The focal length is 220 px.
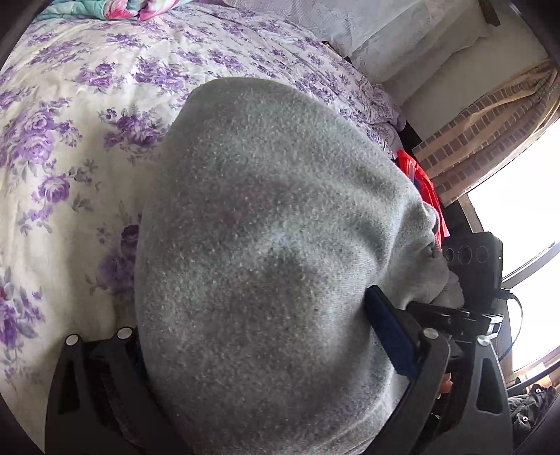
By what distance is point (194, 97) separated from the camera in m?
0.09

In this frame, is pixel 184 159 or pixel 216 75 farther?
pixel 216 75

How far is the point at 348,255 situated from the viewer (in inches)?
3.69

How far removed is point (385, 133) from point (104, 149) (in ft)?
3.04

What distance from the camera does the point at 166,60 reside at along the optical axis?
171 mm

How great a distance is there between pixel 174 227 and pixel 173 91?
173 millimetres

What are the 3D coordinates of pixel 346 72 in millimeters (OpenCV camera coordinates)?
(256, -593, 624)

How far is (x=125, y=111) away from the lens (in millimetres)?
116

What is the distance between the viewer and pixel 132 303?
8.1cm

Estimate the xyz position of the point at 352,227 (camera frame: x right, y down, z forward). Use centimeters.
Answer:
(3.5, -0.1, 9.7)

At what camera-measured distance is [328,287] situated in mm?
84

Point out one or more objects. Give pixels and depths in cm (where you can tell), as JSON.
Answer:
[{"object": "bright window", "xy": [525, 209]}, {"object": "brick-patterned curtain", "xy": [486, 129]}, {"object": "red cloth", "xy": [420, 178], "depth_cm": 52.2}, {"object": "grey pants", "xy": [265, 245], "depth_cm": 7.8}, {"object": "bed", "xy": [70, 147]}, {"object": "white pillow", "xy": [402, 31]}]

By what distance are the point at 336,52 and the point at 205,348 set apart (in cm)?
91.5

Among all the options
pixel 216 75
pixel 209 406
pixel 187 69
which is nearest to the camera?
pixel 209 406

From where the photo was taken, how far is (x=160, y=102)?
0.14 meters

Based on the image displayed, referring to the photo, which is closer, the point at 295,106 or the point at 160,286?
the point at 160,286

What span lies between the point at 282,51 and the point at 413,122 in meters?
0.79

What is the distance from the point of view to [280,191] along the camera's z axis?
0.08 meters
